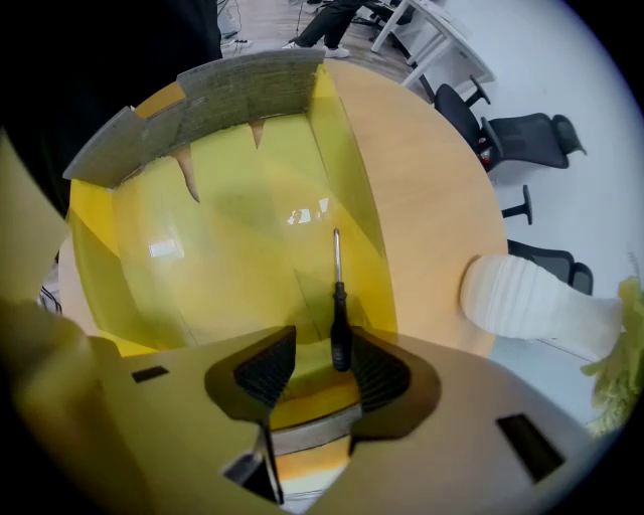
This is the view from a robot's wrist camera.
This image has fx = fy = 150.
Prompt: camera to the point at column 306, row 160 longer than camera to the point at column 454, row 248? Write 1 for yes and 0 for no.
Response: 0

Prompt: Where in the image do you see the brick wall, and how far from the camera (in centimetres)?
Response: I can't tell, because I don't see any brick wall.

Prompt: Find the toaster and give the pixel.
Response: I don't see a toaster.

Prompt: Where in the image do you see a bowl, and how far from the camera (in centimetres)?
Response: This image doesn't seem to have a bowl in it.

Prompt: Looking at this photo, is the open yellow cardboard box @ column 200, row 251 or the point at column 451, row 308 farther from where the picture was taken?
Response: The point at column 451, row 308.

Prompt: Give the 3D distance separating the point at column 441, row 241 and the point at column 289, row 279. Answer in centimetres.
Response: 16.0 cm.

